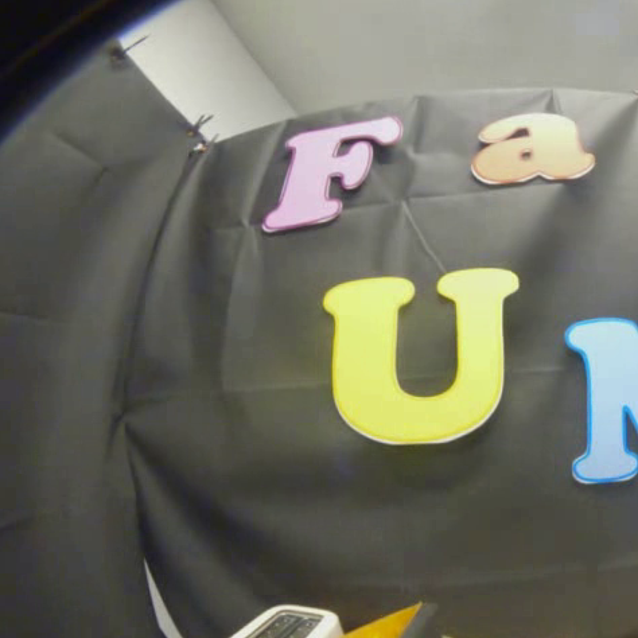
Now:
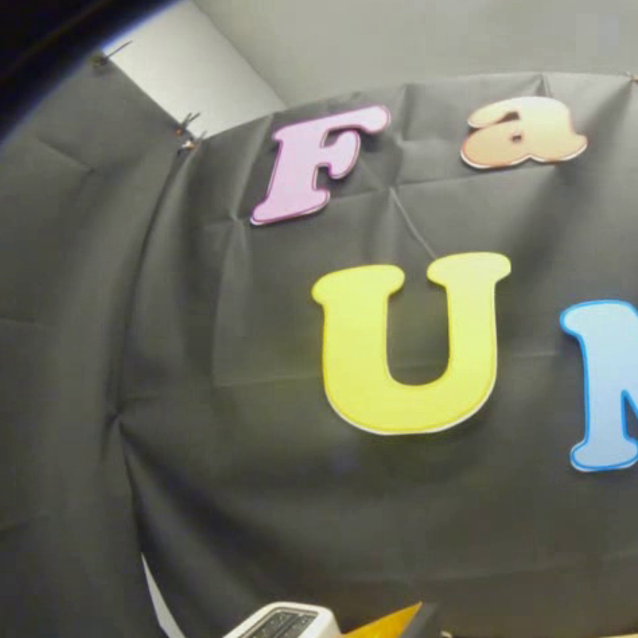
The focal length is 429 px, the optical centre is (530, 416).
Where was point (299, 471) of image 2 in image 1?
[305, 477]
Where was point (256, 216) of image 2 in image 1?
[268, 223]
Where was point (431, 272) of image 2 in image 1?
[441, 286]
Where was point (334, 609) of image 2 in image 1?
[338, 612]
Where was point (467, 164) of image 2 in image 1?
[477, 180]
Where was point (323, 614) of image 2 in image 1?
[328, 617]
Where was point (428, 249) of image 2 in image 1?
[438, 263]
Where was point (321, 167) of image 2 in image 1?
[333, 177]
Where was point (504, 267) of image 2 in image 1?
[512, 283]
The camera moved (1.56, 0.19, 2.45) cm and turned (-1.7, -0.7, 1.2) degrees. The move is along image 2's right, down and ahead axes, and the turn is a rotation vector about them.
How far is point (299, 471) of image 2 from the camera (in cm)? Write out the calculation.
Same point in image 1: (305, 477)
Lens distortion: too large to triangulate
Depth by eye ~ 70.8 cm
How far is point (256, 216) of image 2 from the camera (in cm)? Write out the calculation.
Same point in image 1: (268, 223)
Lens distortion: too large to triangulate
Depth by eye ~ 73.9 cm
